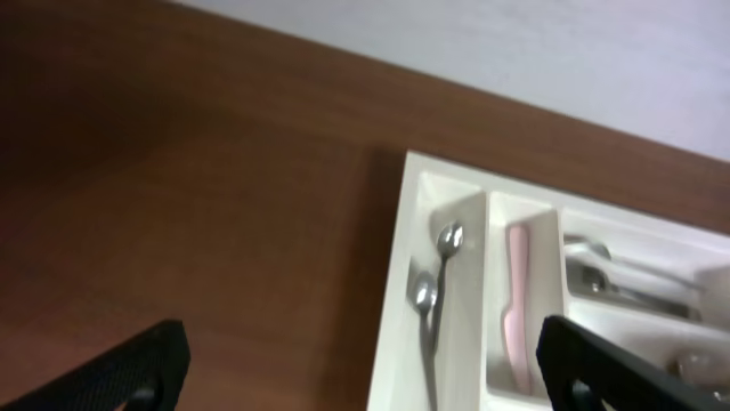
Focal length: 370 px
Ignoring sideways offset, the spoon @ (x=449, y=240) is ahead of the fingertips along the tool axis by 26.9 cm.
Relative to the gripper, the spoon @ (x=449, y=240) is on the right.
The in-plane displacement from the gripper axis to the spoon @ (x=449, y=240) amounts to 9.0 cm to the right and 13.4 cm down.
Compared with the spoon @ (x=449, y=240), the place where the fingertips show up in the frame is lower.
